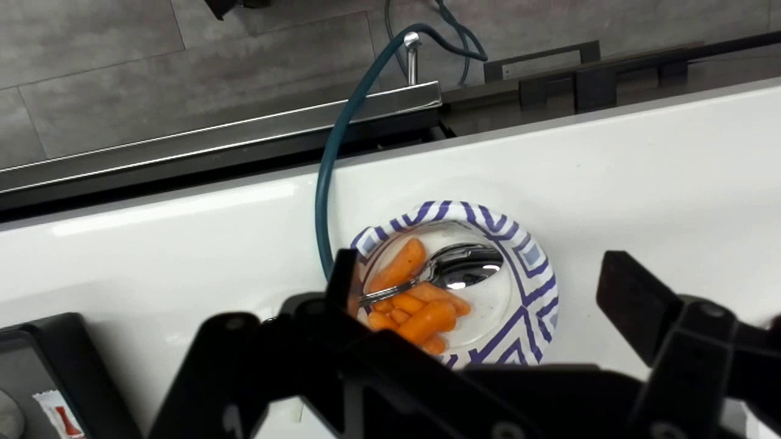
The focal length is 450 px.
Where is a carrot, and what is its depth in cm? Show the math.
Location: (402, 266)
Edge pixels: (380, 290), (423, 246)
Span in the image = sqrt((423 - 380)^2 + (290 - 246)^2) = 62 px
Real span: about 4.3 cm
Depth = focal length * real span / span in the image = 450 * 4.3 / 62 = 31.2 cm
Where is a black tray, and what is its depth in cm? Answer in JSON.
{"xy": [92, 369], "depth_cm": 34.0}
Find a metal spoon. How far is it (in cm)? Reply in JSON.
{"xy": [467, 266], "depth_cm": 31.1}
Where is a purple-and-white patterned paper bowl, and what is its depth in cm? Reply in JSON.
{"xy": [540, 295], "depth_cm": 28.8}
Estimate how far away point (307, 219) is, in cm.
31.6
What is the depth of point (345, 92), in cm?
114.1
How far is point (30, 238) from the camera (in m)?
0.330
